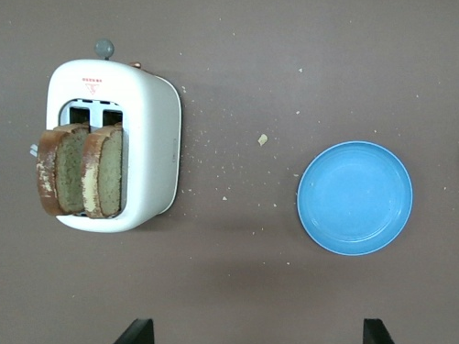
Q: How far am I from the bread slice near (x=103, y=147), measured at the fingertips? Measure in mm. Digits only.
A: 315
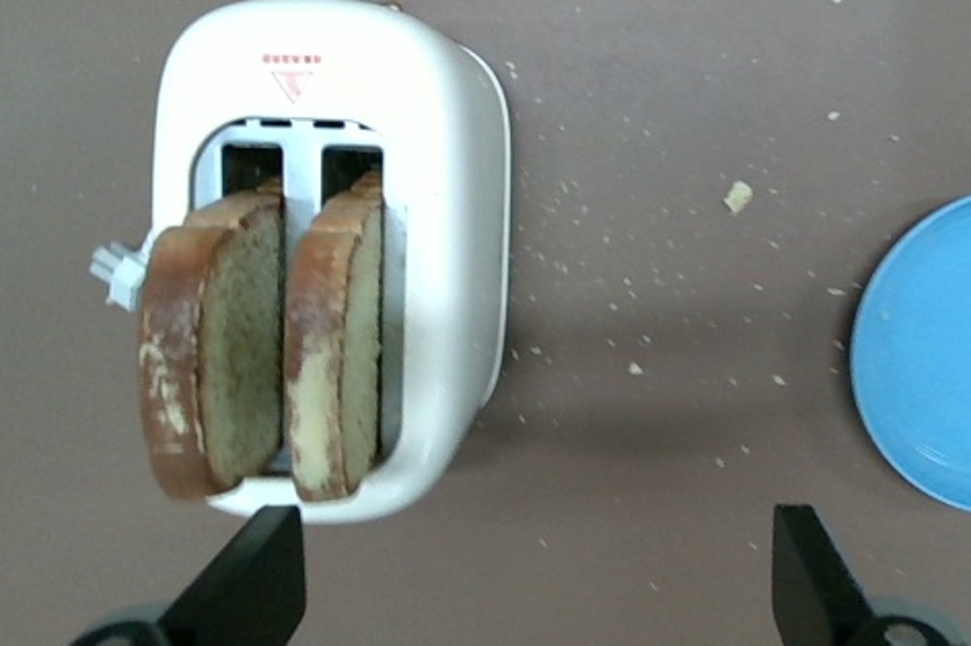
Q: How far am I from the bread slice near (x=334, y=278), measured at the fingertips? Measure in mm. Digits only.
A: 126
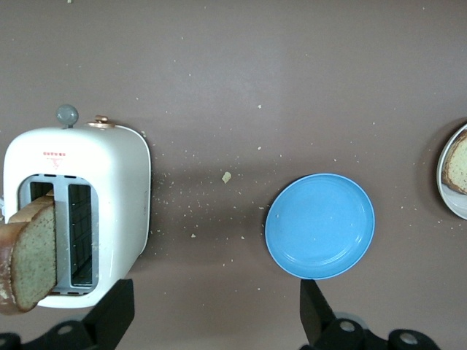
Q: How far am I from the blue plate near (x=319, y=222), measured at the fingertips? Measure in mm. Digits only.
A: 392
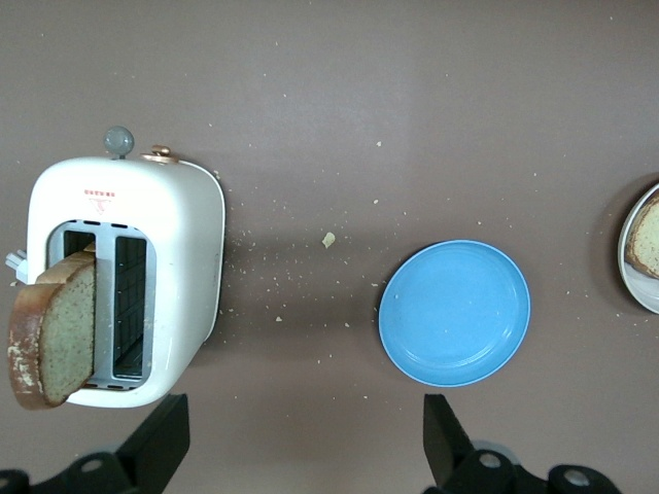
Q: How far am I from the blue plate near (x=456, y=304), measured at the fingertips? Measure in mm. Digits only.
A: 405
